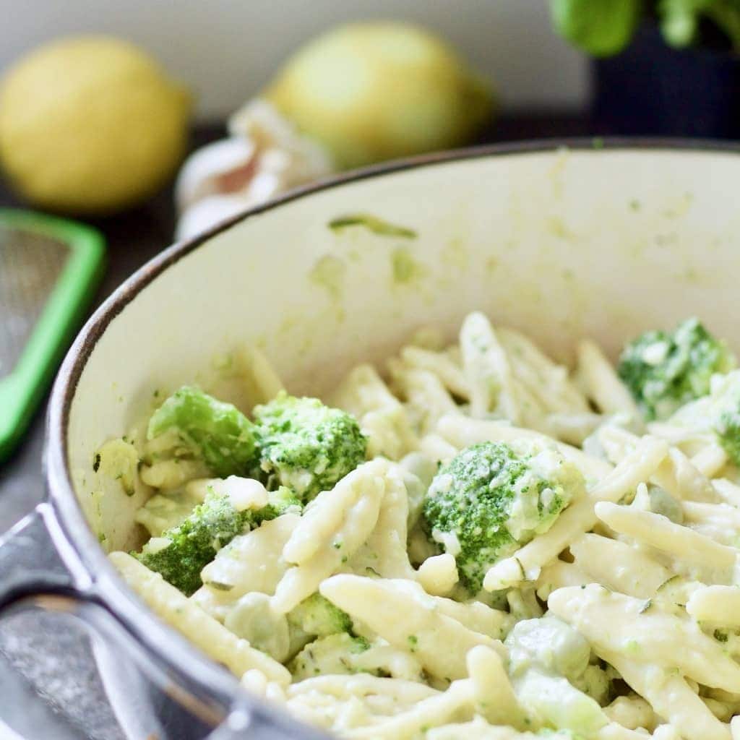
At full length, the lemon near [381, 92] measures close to 8.3cm.
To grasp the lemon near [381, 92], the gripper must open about 5.2cm.
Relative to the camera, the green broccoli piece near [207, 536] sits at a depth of 40.8cm.
